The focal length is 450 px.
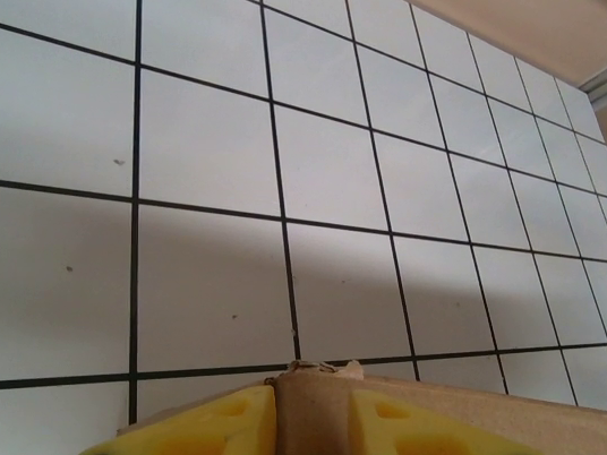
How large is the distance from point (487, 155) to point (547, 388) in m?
0.245

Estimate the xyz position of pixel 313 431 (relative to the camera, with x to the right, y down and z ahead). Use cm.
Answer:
(0.2, 4.4, 9.5)

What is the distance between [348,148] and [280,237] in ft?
0.373

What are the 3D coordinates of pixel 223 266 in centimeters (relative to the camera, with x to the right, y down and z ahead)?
(-4.9, 2.4, 27.7)

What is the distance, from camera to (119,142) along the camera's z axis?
10.72 inches

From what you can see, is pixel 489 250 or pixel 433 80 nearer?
pixel 489 250

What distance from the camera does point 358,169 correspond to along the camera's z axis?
37.4 centimetres

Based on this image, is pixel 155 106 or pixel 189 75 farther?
pixel 189 75

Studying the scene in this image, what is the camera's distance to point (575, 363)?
435mm

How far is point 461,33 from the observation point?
56.8 centimetres

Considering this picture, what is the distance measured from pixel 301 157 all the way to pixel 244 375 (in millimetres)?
168

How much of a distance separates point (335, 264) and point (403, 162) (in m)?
0.139

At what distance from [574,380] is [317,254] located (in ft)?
0.995

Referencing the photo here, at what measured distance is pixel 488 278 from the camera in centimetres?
41.1

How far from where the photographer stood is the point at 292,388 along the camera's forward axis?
0.336ft

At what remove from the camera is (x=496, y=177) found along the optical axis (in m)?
0.485

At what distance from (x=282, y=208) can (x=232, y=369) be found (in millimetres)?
117

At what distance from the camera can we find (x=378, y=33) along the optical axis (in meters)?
0.468

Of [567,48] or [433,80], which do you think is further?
[567,48]

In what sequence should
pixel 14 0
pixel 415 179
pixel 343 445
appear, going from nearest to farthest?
1. pixel 343 445
2. pixel 14 0
3. pixel 415 179

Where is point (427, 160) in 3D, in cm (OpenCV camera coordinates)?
(11.8, -6.4, 43.0)

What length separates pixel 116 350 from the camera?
227 millimetres

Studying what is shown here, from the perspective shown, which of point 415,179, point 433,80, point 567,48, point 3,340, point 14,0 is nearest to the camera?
point 3,340
